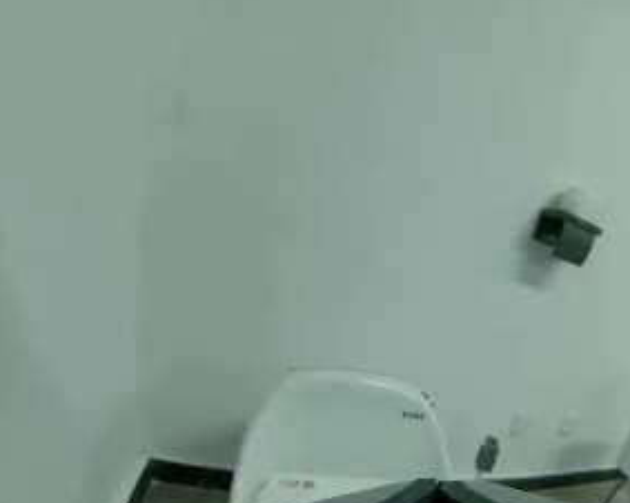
Prompt: Depth estimate for the spot at pixel [435, 152], please. (in inches) Leave out the unit.
Response: 32.2

Prompt: Where along the depth axis is the toilet near [337, 437], counting from the camera, in inches? Leave out the unit.
Response: 22.0

Prompt: How far away does the spot at pixel [370, 448] sit from the point where this was shot, in inches? Leave out the unit.
Response: 22.0

Prompt: How far is the spot at pixel [384, 348] from where the picture was taken, in inches? Leave out the unit.
Response: 35.0

Prompt: Distance between the spot at pixel [571, 386] and the toilet near [337, 437] please
(in inches) Leave out the unit.
Response: 37.0

Prompt: Compute the depth of the spot at pixel [597, 310] in camera coordinates. (in inches) Leave out the unit.
Response: 33.8

Prompt: how far away is the spot at pixel [399, 47] from the camera in this shot
(in inches) Leave out the unit.
Response: 30.8

Prompt: Could you estimate how far the spot at pixel [571, 386] is from the camera, in inches? Leave out the unit.
Response: 35.3

